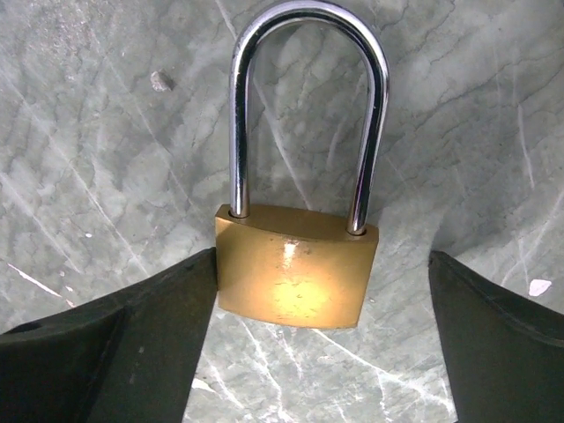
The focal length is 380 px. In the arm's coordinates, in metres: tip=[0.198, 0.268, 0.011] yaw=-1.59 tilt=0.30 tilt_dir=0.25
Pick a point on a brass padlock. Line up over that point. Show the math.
Brass padlock: at (295, 259)
Going straight down, the gripper lands at: (322, 257)
Offset right in the picture ≈ -0.006 m
Offset up in the picture ≈ 0.012 m
Picture right, in the arm's axes = (cos(yaw), sin(yaw)) = (cos(-1.59), sin(-1.59)) = (-0.019, -1.000)
Picture up, in the arm's axes = (-sin(yaw), cos(yaw)) = (1.000, -0.019)
Move = offset right * picture right + offset up * picture up = -0.006 * (-0.019, -1.000) + 0.012 * (1.000, -0.019) = (0.012, 0.006) m
Target = tip + move = (0.198, 0.268) + (0.012, 0.006) = (0.210, 0.274) m
Length of the move = sqrt(0.012^2 + 0.006^2) = 0.013 m
Lined up already (within 0.02 m)? 0.013 < 0.02, so yes
